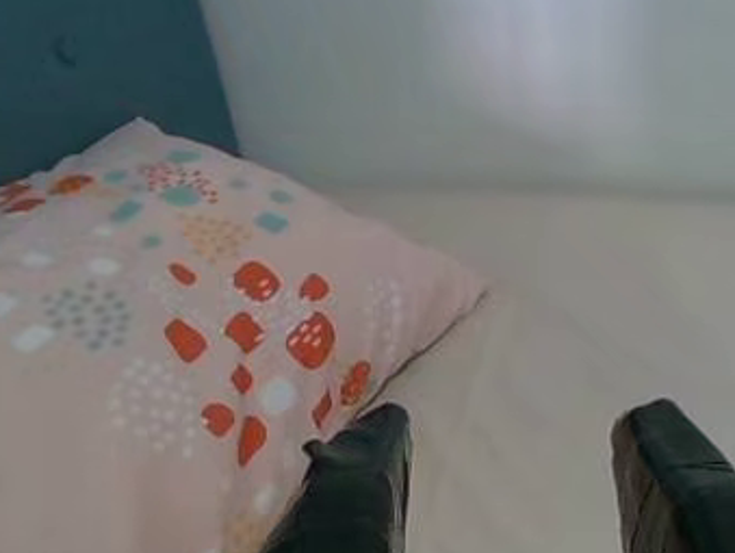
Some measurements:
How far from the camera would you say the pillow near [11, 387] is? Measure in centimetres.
around 50.5 cm

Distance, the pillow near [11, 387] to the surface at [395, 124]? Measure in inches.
around 22.6 in

